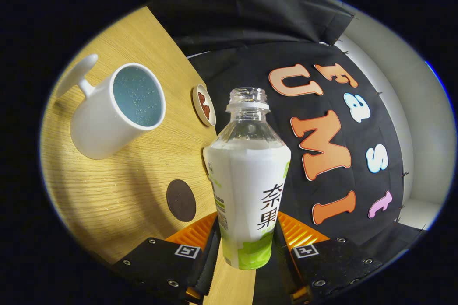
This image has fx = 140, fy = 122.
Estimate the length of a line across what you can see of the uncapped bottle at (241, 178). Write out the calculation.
Real size ≈ 5.2 cm
Edges: (211, 185), (287, 169)
Size in pixels = √((287 − 211)² + (185 − 169)²) = 78 px
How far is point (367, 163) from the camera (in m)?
0.583
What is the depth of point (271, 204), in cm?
9.2
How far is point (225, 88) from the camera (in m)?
0.682
